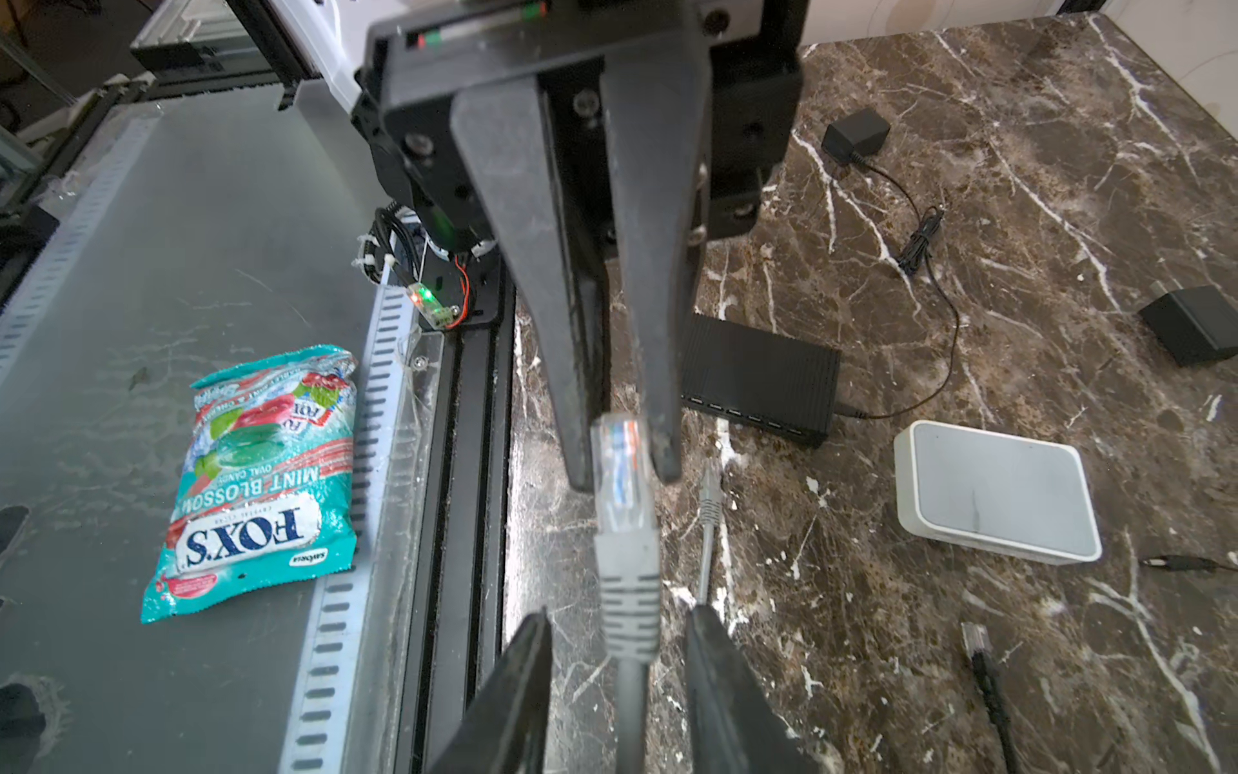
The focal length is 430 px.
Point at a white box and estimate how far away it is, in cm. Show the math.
Pixel: (990, 490)
Endpoints: (988, 550), (1009, 435)
Size in the image = √((1009 − 988)² + (550 − 435)²) = 117 px
Actual size ≈ 7.4 cm
Distance from the camera = focal length × actual size ÷ size in the image = 430 × 7.4 ÷ 117 = 27.2 cm
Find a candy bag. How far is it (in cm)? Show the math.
Pixel: (260, 530)
Endpoints: (248, 363), (248, 590)
Size in the image = 590 − 363 = 227 px
Actual size ≈ 16.4 cm
Distance from the camera = focal length × actual size ÷ size in the image = 430 × 16.4 ÷ 227 = 31.1 cm
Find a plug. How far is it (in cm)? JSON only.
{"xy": [857, 133], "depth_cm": 42.1}
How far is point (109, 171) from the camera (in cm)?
50.2
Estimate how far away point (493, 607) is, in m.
0.282
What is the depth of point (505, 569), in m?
0.294
